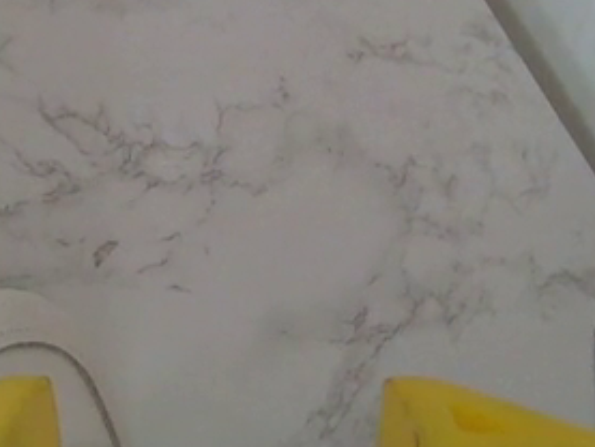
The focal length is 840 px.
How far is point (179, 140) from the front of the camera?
0.358m

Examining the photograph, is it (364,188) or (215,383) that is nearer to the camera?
(215,383)

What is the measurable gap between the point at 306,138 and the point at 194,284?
11.7 cm

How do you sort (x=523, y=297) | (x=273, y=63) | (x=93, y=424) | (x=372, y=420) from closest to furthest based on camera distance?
1. (x=93, y=424)
2. (x=372, y=420)
3. (x=273, y=63)
4. (x=523, y=297)

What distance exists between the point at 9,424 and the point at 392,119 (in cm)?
41.6

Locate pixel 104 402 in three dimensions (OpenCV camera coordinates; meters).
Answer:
(-0.053, 0.049, 0.231)

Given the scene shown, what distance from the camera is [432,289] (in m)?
0.435

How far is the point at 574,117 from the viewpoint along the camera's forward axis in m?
0.672

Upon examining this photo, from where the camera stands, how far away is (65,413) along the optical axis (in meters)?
0.220

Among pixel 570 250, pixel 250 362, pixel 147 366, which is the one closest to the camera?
pixel 147 366

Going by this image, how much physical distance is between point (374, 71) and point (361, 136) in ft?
0.186

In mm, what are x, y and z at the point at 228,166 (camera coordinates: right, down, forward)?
(-31, -26, 372)

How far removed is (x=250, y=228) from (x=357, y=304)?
6.4 cm

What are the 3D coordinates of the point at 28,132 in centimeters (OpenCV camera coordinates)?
(-10.1, -3.4, 30.7)

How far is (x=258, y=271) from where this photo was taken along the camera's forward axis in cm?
35.8

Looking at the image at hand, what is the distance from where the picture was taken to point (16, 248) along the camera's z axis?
0.284 metres

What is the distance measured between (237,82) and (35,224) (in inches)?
5.56

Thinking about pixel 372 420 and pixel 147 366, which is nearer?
pixel 147 366

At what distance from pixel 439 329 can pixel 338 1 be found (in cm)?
20.0

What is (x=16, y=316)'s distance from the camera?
0.226 m

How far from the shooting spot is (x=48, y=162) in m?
0.308

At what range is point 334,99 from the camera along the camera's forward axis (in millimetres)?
448

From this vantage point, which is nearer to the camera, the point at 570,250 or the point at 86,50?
the point at 86,50
